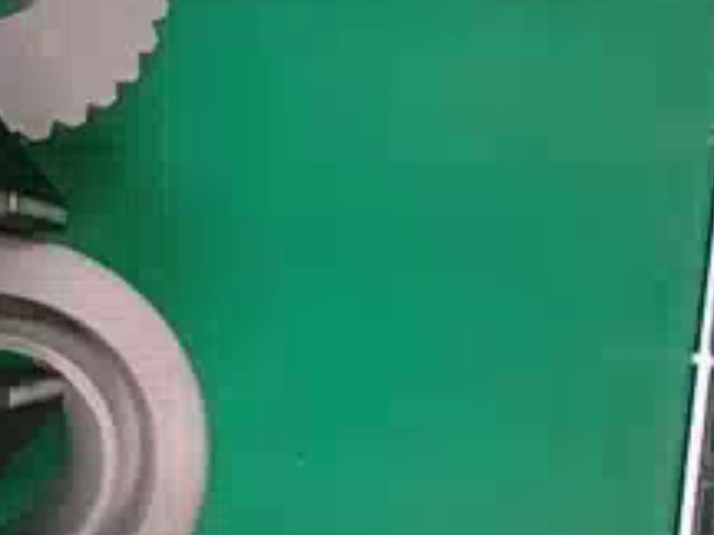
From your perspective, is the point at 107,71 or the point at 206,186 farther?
the point at 206,186

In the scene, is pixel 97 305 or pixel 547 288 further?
pixel 547 288

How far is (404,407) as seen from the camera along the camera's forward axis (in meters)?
0.325

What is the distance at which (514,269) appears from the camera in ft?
1.226

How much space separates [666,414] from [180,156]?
1.302ft

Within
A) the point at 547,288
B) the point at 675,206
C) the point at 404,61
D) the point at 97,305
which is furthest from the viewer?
the point at 675,206

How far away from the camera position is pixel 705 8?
496 mm

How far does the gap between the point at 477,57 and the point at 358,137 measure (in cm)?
8.7

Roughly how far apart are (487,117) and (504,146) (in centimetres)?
1.9

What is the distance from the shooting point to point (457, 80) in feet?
1.112

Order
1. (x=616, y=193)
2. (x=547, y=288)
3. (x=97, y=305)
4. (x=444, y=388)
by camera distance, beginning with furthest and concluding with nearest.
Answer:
(x=616, y=193) → (x=547, y=288) → (x=444, y=388) → (x=97, y=305)

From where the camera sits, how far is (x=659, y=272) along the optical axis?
0.475 m

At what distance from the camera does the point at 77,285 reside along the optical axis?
0.512ft

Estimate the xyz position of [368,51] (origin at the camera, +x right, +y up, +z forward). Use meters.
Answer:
(0.005, 0.090, 0.302)

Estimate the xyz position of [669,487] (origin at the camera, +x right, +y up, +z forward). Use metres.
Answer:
(0.225, -0.159, 0.506)

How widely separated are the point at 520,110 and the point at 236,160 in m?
0.172

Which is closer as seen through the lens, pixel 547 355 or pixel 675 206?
pixel 547 355

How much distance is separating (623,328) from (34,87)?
1.250ft

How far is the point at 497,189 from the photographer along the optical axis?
361 mm

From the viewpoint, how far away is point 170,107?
0.245 m

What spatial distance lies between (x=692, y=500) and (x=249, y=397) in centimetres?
38.4

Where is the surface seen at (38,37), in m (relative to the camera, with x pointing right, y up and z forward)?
(-0.075, 0.054, 0.168)

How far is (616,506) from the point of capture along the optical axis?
0.456 metres
